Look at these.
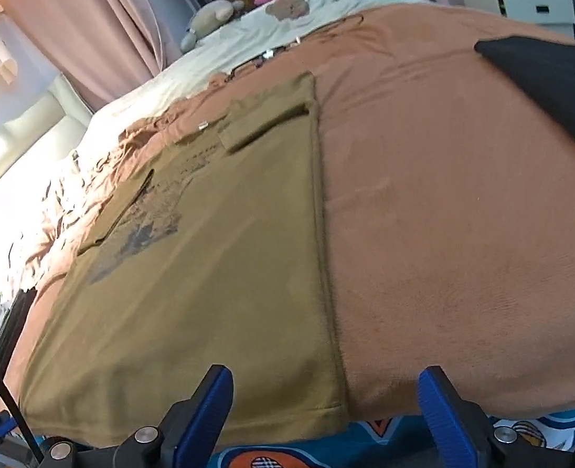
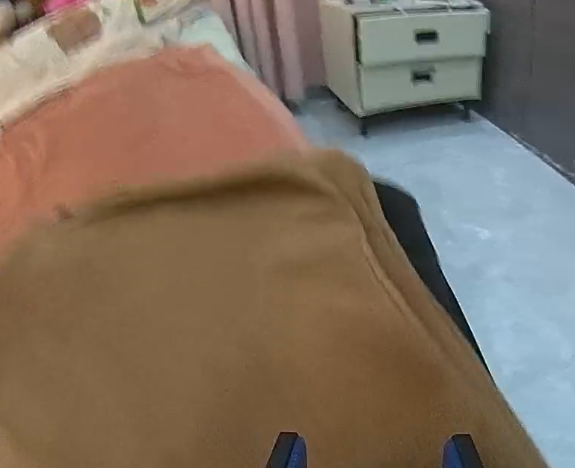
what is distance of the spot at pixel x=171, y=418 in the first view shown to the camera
I'd estimate 7.5 cm.
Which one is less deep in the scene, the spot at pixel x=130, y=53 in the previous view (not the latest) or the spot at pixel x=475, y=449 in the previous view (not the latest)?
That's the spot at pixel x=475, y=449 in the previous view (not the latest).
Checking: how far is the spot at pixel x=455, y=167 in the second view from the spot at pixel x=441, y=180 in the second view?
Just about 10.2 cm.
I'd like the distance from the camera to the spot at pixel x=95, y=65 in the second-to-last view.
147.0 cm or so.
